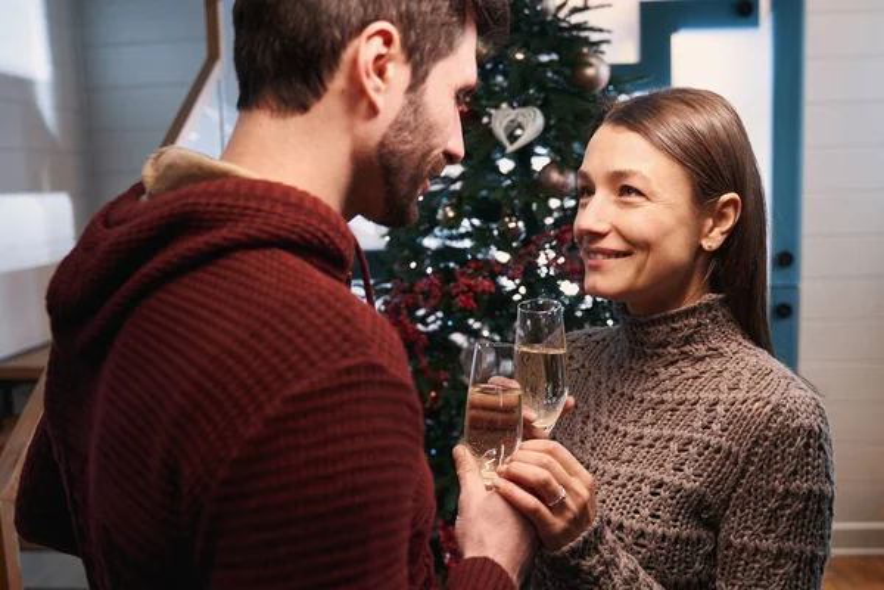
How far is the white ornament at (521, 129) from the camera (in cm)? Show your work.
Opposite edges: (490, 125), (544, 125)
True size ≈ 18.3 cm
Apparent size = 544 - 490 = 54 px
Focal length ≈ 820 px
Depth = focal length × true size / apparent size = 820 × 18.3 / 54 = 277.9 cm
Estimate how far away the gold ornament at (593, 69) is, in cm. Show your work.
Opposite edges: (591, 51), (591, 93)
True size ≈ 14.5 cm
Apparent size = 93 - 51 = 42 px
Depth = focal length × true size / apparent size = 820 × 14.5 / 42 = 283.1 cm
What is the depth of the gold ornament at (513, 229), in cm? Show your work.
Opposite edges: (512, 215), (512, 241)
True size ≈ 8.9 cm
Apparent size = 241 - 215 = 26 px
Depth = focal length × true size / apparent size = 820 × 8.9 / 26 = 280.7 cm
